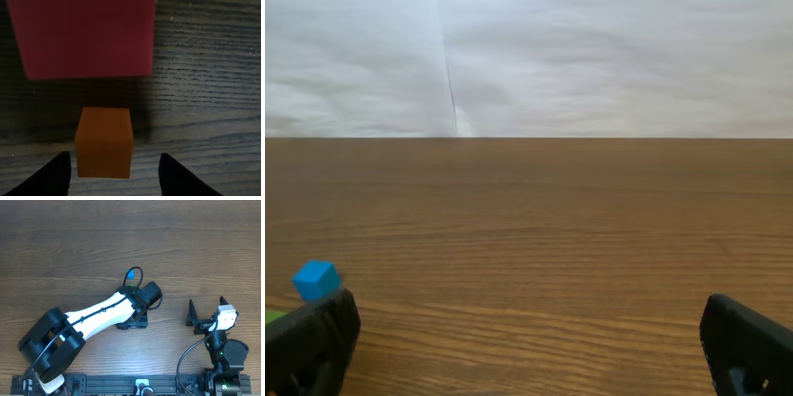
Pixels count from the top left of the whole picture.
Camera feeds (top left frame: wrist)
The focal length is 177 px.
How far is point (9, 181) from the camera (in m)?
0.124
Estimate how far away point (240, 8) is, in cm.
7.7
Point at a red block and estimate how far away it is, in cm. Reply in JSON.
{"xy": [84, 38], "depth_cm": 5.1}
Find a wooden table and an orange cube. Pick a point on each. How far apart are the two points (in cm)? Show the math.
Wooden table: pixel (225, 82), depth ≈ 9.2 cm
Orange cube: pixel (104, 142), depth ≈ 7.5 cm
Offset in the image plane ≈ 6.9 cm
Depth offset = 9.2 − 7.5 = 1.7 cm
Total distance = √(offset in the image plane² + depth offset²) = √(6.9² + 1.7²) = 7.1 cm
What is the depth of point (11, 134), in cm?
10.6
